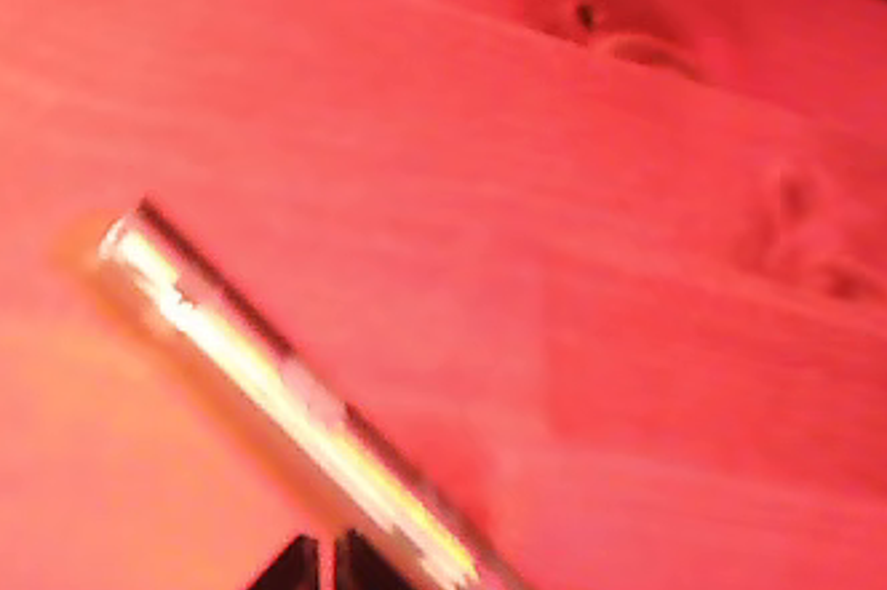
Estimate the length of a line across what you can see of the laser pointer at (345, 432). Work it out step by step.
True span ≈ 1.4 cm
Edges: (313, 466), (365, 413)
Span in pixels = √((365 − 313)² + (466 − 413)²) = 74 px
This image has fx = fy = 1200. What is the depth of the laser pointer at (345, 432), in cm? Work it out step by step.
Depth = focal length × true span / span in pixels = 1200 × 1.4 / 74 = 22.7 cm
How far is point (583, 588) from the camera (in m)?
0.246
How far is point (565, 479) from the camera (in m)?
0.251
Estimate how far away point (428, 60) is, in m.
0.267
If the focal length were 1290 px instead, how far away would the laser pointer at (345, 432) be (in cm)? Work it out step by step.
Depth = focal length × true span / span in pixels = 1290 × 1.4 / 74 = 24.4 cm
